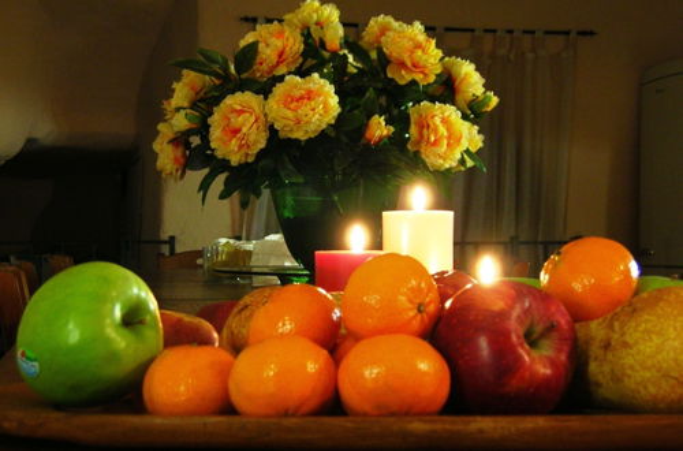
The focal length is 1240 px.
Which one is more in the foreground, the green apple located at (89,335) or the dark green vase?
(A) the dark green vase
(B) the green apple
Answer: (B) the green apple
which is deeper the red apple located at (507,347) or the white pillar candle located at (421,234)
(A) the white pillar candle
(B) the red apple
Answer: (A) the white pillar candle
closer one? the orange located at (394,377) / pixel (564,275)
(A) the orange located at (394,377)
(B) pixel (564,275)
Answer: (A) the orange located at (394,377)
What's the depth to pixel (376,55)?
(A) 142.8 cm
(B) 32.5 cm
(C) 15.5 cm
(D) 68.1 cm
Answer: (A) 142.8 cm
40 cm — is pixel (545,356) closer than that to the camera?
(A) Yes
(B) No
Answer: (B) No
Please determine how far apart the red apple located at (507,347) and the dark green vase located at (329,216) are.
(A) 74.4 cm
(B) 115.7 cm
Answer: (A) 74.4 cm
